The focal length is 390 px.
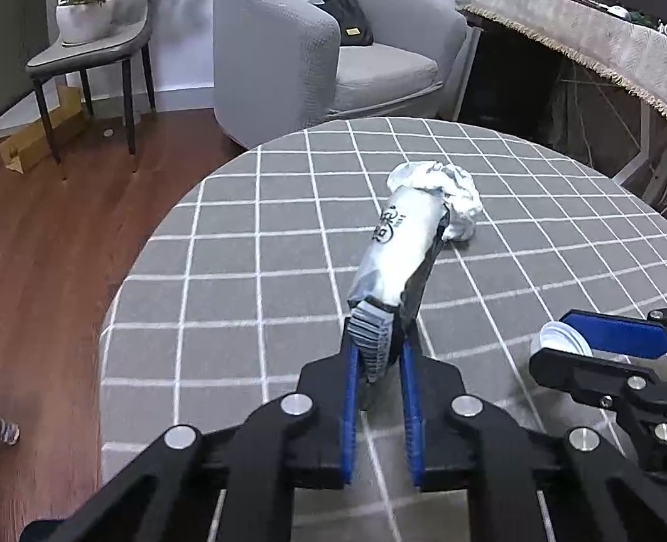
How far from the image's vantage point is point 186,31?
123.7 cm

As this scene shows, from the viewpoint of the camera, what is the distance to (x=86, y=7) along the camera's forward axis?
0.80 meters

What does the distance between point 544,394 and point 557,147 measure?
1664mm

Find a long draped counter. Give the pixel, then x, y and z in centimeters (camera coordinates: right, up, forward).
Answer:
(634, 56), at (73.2, 51.8, 62.1)

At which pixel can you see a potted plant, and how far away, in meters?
(94, 19), 0.850 meters

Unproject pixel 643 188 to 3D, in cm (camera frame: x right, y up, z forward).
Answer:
(102.4, 25.2, 95.8)

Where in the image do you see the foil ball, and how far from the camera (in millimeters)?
(460, 193), 224 millimeters

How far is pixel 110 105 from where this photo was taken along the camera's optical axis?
1347 millimetres

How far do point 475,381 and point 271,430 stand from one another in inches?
5.11

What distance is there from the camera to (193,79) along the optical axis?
1.40 metres

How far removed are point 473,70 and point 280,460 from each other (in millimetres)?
1588

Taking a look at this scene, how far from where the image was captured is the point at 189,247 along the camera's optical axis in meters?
0.22

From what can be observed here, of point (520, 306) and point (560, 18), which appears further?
point (560, 18)

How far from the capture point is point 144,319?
0.602 feet

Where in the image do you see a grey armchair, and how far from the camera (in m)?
(319,48), 0.704 m

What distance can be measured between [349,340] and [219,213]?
0.17m

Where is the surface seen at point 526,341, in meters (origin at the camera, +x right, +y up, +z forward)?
(0.105, -0.041, 0.192)

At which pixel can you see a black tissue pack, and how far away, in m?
(399, 250), 0.107 m

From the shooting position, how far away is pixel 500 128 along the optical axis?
4.995 ft

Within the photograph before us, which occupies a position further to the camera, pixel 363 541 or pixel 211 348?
pixel 211 348

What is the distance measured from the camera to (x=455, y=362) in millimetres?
182

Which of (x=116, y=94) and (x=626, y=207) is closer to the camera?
(x=626, y=207)
